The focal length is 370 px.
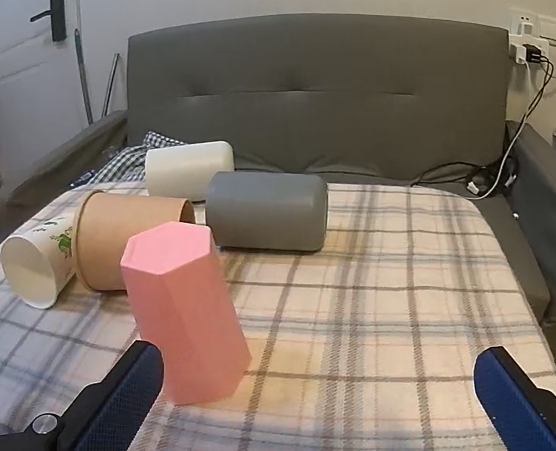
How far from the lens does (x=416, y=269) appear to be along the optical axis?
0.999ft

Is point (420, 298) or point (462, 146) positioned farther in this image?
point (462, 146)

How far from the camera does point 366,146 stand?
0.965 metres

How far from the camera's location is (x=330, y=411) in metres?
0.193

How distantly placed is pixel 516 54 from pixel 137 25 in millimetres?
1186

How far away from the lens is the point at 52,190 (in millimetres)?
894

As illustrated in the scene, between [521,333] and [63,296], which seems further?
[63,296]

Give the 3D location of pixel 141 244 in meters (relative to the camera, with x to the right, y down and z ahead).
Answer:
(-0.072, 0.010, 0.188)

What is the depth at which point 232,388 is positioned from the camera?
0.209 metres

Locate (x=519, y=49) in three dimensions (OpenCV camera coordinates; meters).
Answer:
(0.636, -0.488, 0.773)

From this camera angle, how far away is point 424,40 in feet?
2.706

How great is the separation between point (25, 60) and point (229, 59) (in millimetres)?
1084

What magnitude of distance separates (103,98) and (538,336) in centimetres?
146.3

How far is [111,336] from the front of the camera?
25.5 cm

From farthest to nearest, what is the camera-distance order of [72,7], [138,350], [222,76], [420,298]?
[72,7] → [222,76] → [420,298] → [138,350]

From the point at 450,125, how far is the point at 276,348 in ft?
2.806

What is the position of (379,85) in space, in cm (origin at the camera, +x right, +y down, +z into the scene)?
(25.7, -36.7, 89.9)

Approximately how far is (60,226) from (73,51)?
129.3 cm

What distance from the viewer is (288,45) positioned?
3.049ft

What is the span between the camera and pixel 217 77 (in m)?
1.014

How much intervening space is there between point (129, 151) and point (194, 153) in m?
0.680

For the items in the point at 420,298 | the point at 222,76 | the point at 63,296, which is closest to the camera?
the point at 420,298

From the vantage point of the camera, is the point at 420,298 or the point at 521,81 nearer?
the point at 420,298
